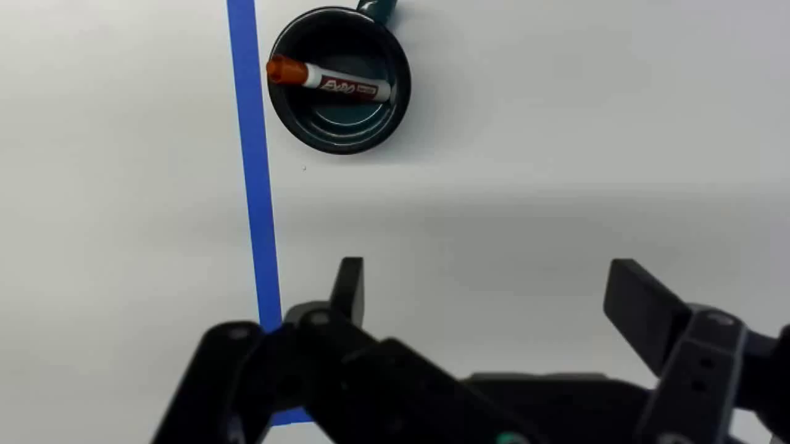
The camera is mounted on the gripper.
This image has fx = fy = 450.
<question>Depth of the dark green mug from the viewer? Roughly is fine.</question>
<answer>about 38 cm</answer>
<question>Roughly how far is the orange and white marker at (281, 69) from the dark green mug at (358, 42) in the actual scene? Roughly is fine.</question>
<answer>about 10 cm</answer>
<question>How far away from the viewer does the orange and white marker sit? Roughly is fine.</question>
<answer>about 31 cm</answer>
